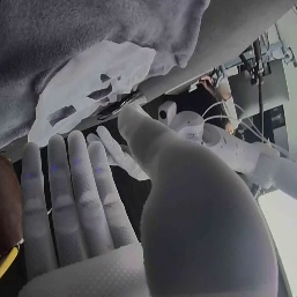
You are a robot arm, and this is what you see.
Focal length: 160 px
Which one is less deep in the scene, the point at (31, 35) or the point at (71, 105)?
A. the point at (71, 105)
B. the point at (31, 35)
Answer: B.
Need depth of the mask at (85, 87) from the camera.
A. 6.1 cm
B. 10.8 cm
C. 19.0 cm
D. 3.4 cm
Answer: C.
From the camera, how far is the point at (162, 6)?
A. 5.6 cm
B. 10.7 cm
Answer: B.
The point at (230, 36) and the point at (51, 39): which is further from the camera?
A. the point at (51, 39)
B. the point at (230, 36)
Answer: B.
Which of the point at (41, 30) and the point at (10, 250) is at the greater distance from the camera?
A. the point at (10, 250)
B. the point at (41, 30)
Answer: A.
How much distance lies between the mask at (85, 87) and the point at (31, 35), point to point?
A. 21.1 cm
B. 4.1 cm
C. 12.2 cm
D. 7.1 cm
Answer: C.
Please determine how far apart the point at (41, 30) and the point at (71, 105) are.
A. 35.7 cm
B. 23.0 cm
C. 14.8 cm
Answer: C.
